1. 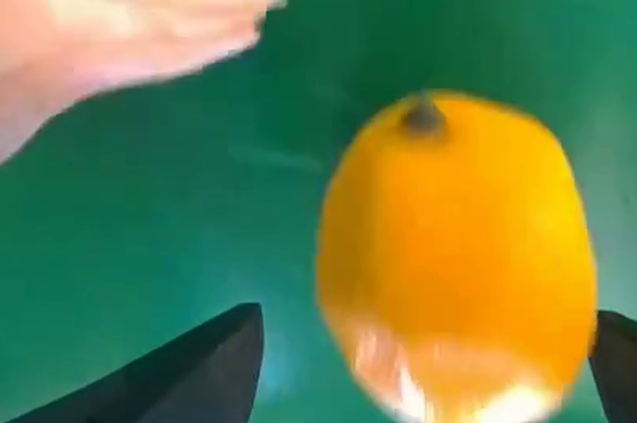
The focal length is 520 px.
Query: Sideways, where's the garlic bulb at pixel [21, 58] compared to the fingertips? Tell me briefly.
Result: 5.9 cm left.
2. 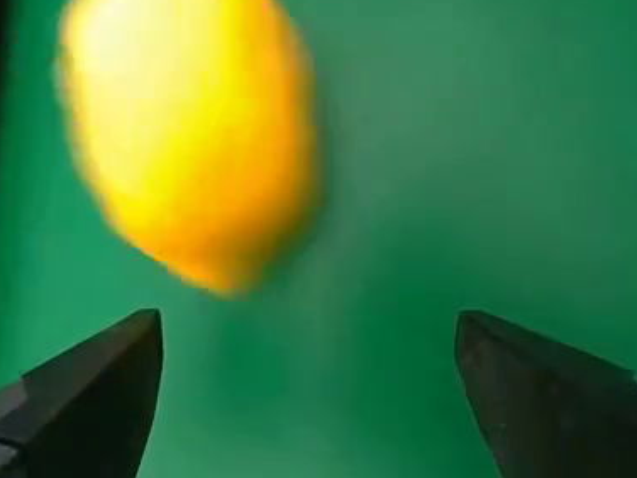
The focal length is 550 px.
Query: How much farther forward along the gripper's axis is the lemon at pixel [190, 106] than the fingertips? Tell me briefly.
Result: About 0.5 cm, forward only.
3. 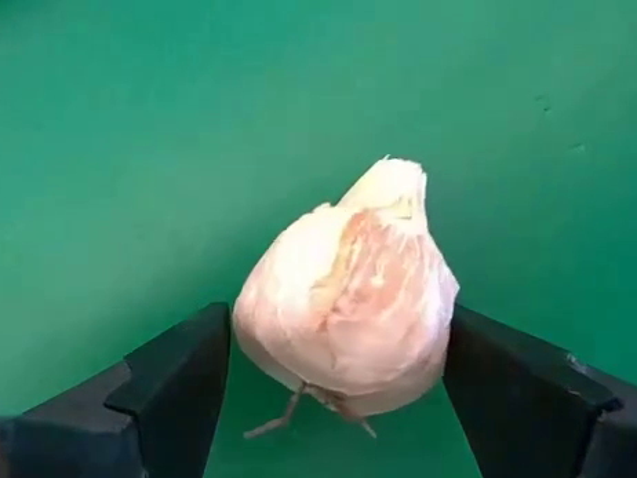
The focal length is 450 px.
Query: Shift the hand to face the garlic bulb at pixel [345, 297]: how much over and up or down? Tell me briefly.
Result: The move is 0.0 cm right and 1.8 cm up.
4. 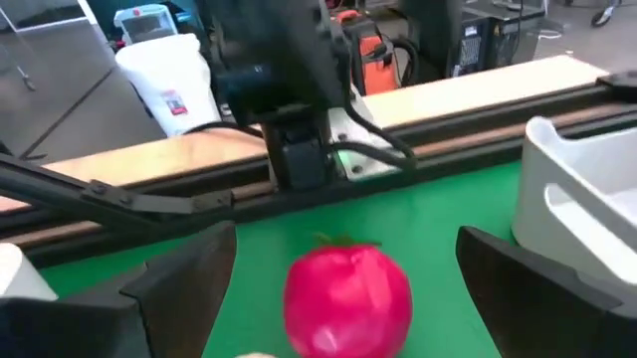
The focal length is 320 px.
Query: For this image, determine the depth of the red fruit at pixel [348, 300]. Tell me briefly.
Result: About 14.3 cm from the camera.
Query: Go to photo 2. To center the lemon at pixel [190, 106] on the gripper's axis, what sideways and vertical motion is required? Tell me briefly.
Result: It needs 2.4 cm left and 4.5 cm up.
